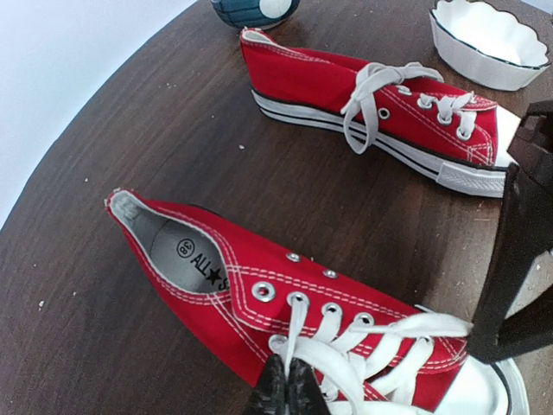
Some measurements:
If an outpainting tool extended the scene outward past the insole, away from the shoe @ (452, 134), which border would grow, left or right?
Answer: Left.
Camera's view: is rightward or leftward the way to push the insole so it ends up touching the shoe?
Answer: Rightward.
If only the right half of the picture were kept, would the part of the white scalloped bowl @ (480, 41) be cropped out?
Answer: No.
